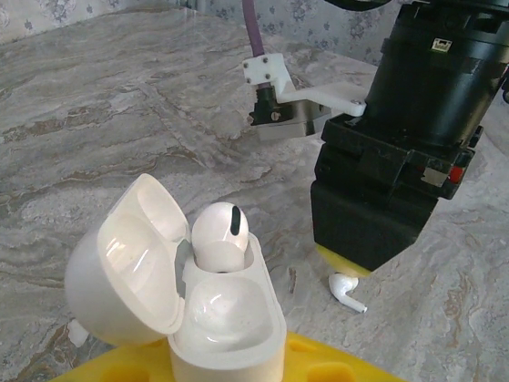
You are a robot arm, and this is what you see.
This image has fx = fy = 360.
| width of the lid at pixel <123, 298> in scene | 2.1 cm |
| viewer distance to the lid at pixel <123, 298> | 5.5 cm |
